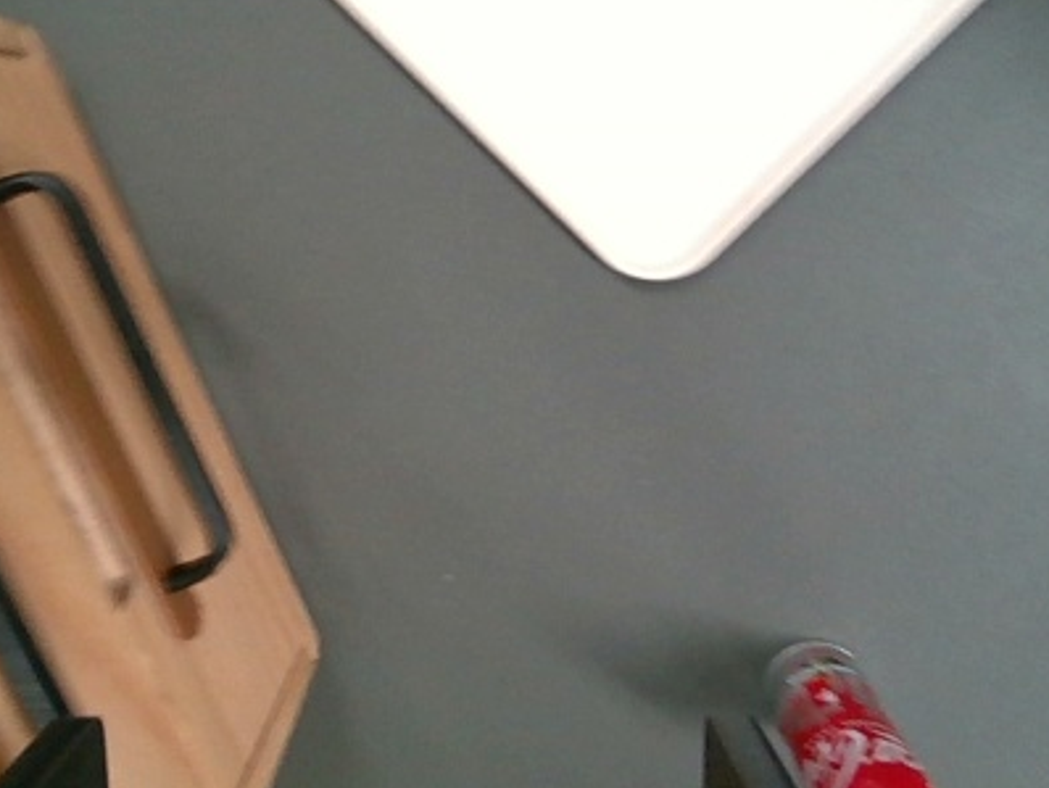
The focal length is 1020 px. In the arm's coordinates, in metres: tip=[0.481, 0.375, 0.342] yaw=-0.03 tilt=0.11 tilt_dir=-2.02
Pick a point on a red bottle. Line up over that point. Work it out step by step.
Red bottle: at (857, 757)
Going straight down, the gripper lands at: (473, 327)
Gap right in the image: about 0.168 m
Gap up in the image: about -0.177 m
Image right, in the arm's axes = (cos(yaw), sin(yaw)) = (cos(-0.03), sin(-0.03)) = (1.000, -0.030)
Image up, in the arm's axes = (-sin(yaw), cos(yaw)) = (0.030, 1.000)
Move = gap right * image right + gap up * image up = 0.168 * (1.000, -0.030) + (-0.177) * (0.030, 1.000) = (0.163, -0.182) m
Goal = tip + move = (0.481, 0.375) + (0.163, -0.182) = (0.644, 0.193) m
Length of the move = sqrt(0.163^2 + (-0.182)^2) = 0.244 m
Lined up before moving (within 0.02 m)? 0.244 >= 0.02, so no
